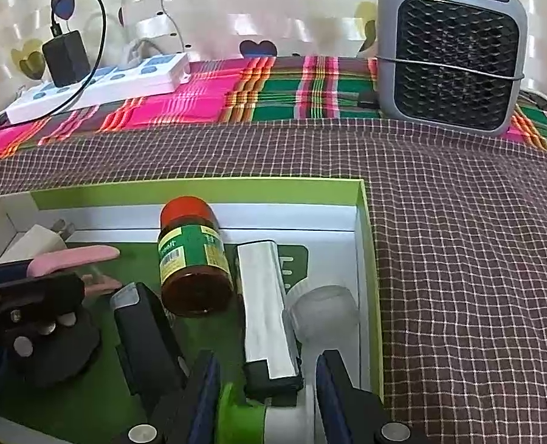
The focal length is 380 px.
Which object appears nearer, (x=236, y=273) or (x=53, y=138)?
(x=236, y=273)

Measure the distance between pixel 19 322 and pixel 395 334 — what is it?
0.156 m

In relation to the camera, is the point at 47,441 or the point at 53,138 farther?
the point at 53,138

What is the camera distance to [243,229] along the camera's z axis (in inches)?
7.99

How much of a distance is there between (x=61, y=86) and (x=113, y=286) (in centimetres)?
36.7

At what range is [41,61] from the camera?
0.472m

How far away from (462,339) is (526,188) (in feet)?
0.495

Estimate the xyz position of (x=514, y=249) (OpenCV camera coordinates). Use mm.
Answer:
(143, 12, 188)

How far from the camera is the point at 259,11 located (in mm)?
403

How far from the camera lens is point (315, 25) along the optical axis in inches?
16.14

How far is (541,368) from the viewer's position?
132 mm

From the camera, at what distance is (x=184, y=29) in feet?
1.408

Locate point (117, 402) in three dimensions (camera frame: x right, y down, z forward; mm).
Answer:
(-66, 75, 135)

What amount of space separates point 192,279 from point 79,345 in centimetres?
6.3

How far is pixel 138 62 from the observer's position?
406 millimetres

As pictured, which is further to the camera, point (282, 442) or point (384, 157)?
point (384, 157)

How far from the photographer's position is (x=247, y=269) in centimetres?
17.1

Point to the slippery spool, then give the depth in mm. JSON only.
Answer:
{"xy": [264, 429], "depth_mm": 100}
